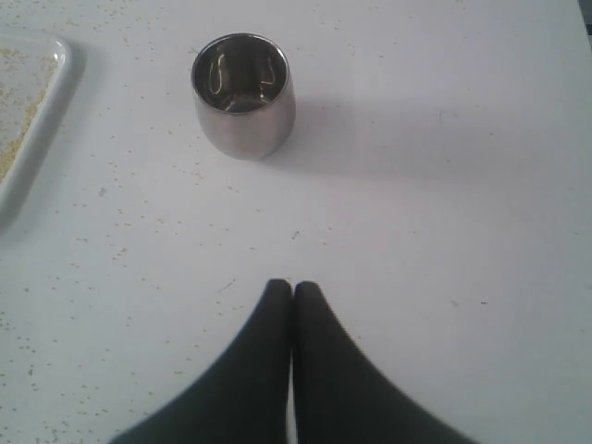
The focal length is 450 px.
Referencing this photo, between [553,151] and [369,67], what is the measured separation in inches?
6.49

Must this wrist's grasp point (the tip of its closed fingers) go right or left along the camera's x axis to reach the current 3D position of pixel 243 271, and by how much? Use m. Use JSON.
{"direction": "left", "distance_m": 0.037}

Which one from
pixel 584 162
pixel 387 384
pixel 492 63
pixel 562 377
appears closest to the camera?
pixel 387 384

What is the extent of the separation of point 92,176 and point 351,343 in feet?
1.105

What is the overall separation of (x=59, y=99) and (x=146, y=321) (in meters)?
0.215

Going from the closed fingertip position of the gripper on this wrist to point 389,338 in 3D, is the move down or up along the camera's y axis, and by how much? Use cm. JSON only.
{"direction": "down", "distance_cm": 6.0}

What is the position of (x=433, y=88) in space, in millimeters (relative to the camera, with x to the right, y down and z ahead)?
(119, -99, 394)

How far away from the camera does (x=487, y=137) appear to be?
1.224ft

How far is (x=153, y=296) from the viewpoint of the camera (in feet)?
1.082

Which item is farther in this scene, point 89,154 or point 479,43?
point 479,43

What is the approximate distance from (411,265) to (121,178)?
237 mm

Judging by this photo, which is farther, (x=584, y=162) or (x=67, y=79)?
(x=67, y=79)

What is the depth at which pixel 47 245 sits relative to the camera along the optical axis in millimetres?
348

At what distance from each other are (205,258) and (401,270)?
5.69 inches

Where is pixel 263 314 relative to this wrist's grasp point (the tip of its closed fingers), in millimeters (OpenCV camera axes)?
(-6, -8, -23)

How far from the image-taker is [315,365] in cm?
7.9

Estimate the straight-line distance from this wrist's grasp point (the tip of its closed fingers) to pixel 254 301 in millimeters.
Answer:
211

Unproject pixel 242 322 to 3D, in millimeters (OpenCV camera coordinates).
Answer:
(-37, 83, 320)

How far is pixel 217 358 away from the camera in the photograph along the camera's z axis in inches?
12.25

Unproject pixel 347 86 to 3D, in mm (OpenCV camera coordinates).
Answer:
(45, -102, 398)

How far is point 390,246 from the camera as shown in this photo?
13.34 inches

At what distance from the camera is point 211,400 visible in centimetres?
6.7

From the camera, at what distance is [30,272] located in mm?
340

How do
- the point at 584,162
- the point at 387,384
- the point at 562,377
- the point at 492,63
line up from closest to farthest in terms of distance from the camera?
the point at 387,384 < the point at 562,377 < the point at 584,162 < the point at 492,63

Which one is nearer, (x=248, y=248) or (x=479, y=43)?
(x=248, y=248)

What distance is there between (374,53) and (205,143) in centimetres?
17.2

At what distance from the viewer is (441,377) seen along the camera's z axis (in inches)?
11.89
